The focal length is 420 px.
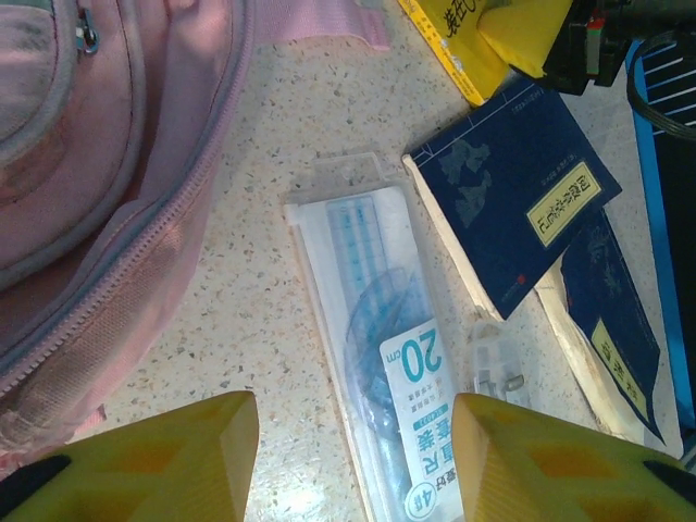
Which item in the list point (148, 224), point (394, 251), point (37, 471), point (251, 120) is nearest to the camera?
point (37, 471)

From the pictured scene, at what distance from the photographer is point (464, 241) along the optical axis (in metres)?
0.279

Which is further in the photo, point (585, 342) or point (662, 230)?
point (662, 230)

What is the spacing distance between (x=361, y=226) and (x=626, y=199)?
346 mm

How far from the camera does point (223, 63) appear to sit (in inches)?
5.53

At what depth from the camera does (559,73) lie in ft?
0.883

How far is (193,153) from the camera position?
0.123 m

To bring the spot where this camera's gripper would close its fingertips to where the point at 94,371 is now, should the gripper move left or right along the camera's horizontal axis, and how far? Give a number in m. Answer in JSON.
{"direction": "left", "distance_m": 0.071}

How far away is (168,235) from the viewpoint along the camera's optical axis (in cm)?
11.7

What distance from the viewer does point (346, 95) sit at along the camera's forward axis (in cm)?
24.9

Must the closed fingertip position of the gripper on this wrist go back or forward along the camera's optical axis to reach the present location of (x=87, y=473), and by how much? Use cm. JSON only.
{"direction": "back", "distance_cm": 3.3}

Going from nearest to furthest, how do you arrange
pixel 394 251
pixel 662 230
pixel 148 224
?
pixel 148 224
pixel 394 251
pixel 662 230

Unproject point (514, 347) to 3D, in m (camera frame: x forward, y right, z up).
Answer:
(0.311, 0.123, -0.064)

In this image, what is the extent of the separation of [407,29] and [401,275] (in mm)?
165

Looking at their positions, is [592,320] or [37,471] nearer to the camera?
[37,471]

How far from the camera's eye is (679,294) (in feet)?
1.589

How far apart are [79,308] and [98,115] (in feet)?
0.221

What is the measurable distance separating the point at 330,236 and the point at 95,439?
174 mm

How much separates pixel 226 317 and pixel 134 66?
0.362 ft

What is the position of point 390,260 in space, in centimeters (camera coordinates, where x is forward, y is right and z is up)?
(25.6, 2.6, 0.0)

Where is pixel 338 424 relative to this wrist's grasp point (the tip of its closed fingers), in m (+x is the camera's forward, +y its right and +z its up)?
(0.135, -0.006, -0.054)

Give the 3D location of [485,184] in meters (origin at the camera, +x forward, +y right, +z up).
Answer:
(0.298, 0.097, 0.054)

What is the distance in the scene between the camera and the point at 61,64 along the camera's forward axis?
11.8cm

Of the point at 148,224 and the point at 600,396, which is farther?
the point at 600,396

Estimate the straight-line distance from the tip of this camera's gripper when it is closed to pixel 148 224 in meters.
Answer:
0.072

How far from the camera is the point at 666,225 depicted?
19.03 inches

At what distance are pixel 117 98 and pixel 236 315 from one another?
10.5 cm
